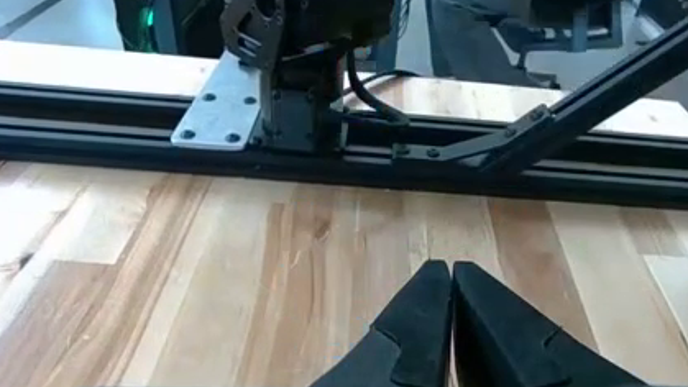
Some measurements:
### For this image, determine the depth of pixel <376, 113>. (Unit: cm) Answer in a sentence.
The camera is 41.0 centimeters from pixel <376, 113>.

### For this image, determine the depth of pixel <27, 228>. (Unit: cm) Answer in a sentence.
The camera is 33.0 centimeters from pixel <27, 228>.

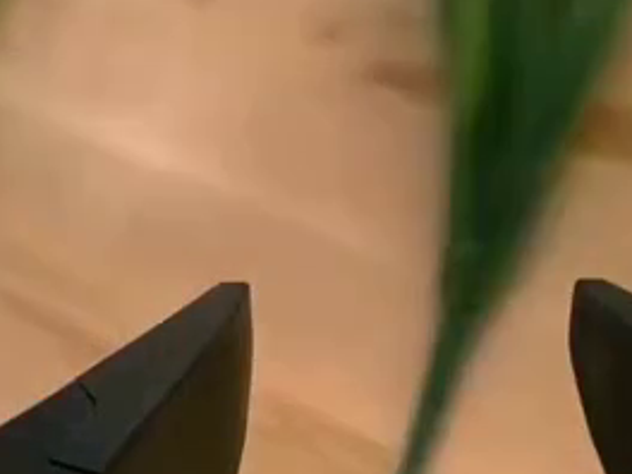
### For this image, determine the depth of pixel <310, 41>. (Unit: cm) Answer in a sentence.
The camera is 22.4 centimeters from pixel <310, 41>.

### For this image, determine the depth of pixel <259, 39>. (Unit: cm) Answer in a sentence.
The camera is 23.3 centimeters from pixel <259, 39>.

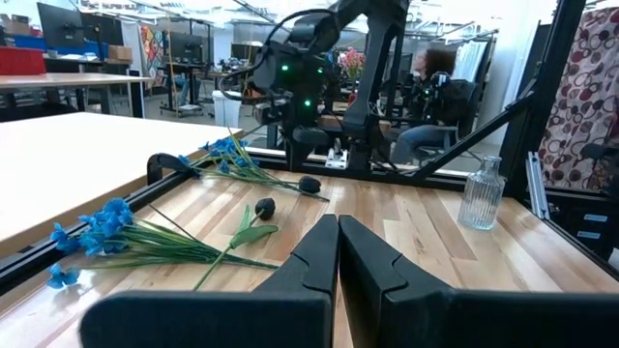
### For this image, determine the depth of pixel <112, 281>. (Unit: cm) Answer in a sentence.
The camera is 35.3 centimeters from pixel <112, 281>.

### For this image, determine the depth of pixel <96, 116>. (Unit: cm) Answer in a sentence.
The camera is 125.4 centimeters from pixel <96, 116>.

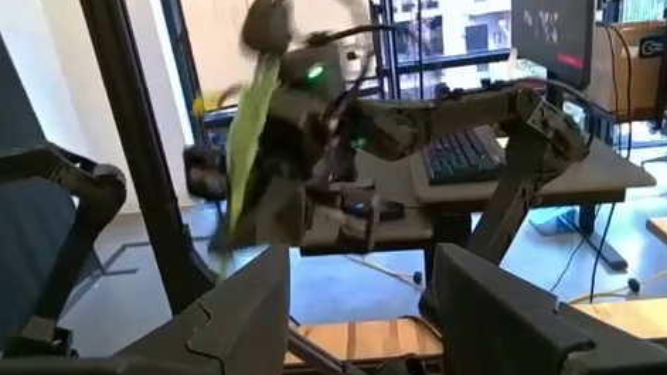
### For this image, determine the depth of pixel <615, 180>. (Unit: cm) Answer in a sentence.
The camera is 92.7 centimeters from pixel <615, 180>.

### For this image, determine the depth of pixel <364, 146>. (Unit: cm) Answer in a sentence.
The camera is 47.0 centimeters from pixel <364, 146>.

